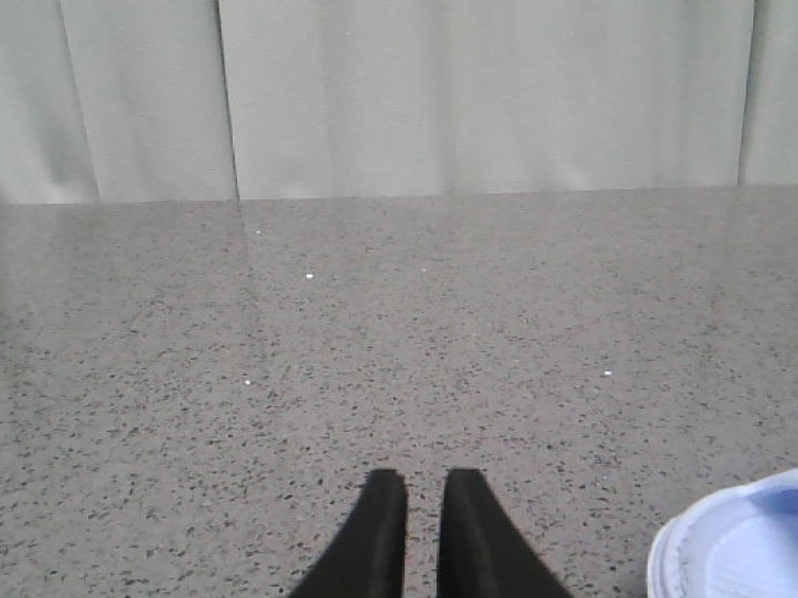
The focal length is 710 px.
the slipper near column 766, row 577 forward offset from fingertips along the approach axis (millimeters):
52
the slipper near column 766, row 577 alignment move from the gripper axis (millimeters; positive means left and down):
[-89, 56]
